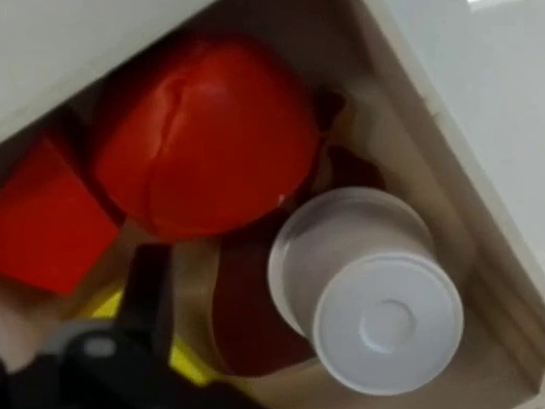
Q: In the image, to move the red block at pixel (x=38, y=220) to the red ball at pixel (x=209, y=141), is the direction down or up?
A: up
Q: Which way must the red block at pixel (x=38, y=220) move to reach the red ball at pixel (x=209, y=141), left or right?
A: right
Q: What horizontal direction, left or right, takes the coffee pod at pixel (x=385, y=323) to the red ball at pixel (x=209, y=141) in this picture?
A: left
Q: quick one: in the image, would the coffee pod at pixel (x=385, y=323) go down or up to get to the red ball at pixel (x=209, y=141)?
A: up
